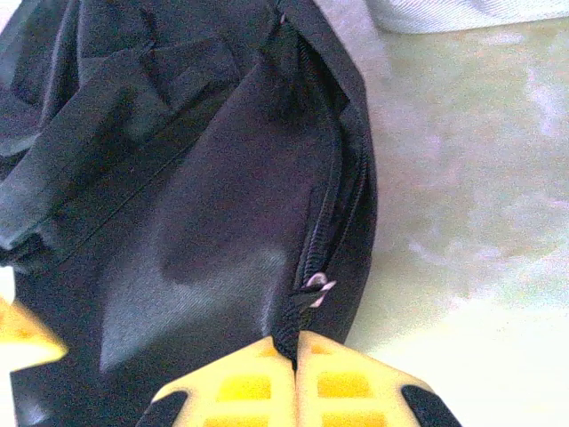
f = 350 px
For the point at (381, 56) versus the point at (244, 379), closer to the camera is the point at (244, 379).
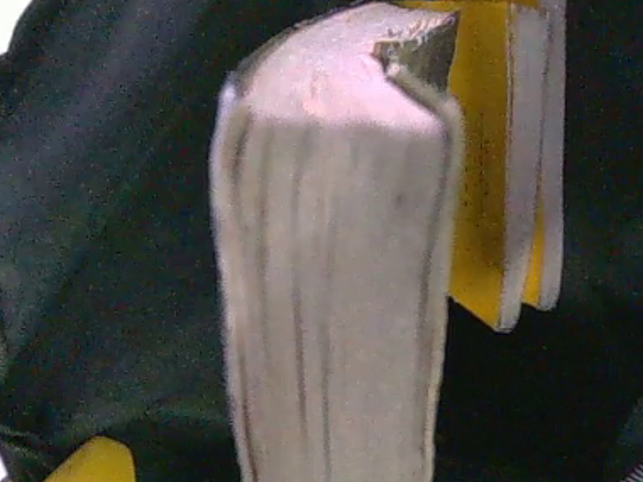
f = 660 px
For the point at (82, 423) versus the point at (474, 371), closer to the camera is the point at (82, 423).
